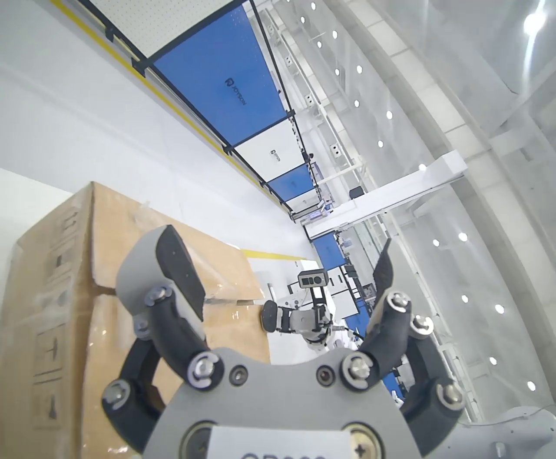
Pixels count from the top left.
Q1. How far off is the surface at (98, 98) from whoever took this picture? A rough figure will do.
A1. 1.2 metres

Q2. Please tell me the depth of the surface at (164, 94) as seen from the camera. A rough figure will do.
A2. 2.0 metres

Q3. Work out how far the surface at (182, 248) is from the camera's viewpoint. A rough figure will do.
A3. 0.1 metres

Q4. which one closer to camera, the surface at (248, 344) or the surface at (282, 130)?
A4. the surface at (248, 344)

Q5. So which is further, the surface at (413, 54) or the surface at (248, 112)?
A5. the surface at (413, 54)

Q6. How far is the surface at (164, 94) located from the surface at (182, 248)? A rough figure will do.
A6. 2.6 metres

